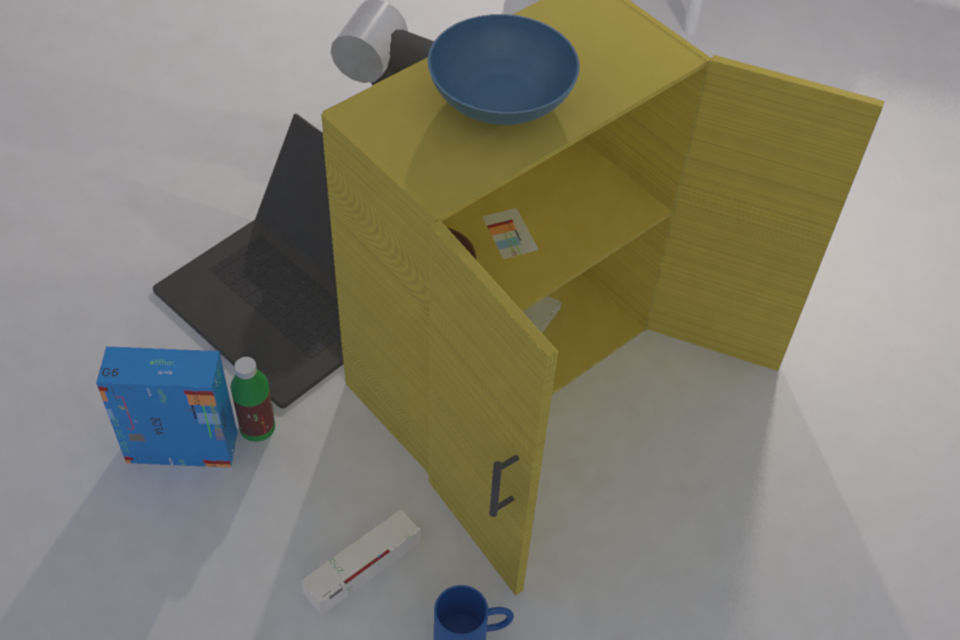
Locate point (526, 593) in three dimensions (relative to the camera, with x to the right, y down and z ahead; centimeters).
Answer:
(6.6, 38.9, 171.0)

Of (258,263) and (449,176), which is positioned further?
(258,263)

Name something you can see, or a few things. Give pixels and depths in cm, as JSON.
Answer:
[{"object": "bowl", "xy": [503, 68], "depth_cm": 152.6}, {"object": "bottle", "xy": [252, 401], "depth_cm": 176.4}]

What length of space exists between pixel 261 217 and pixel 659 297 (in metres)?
0.71

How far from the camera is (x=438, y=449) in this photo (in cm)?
170.2

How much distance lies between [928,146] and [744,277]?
2.352 ft

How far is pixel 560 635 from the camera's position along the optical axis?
1.67m

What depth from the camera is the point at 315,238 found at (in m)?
2.04

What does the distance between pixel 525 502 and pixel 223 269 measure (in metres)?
0.80

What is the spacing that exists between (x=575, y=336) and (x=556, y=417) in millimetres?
160

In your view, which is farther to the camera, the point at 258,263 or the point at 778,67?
the point at 778,67

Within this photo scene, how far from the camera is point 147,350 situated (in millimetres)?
1687

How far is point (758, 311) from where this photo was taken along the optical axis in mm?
1876

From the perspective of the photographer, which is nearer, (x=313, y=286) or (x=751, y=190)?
(x=751, y=190)

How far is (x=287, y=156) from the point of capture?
2052 millimetres

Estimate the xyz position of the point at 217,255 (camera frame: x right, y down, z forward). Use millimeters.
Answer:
(-450, -111, 2062)

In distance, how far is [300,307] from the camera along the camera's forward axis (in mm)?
1999

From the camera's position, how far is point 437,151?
4.715 feet
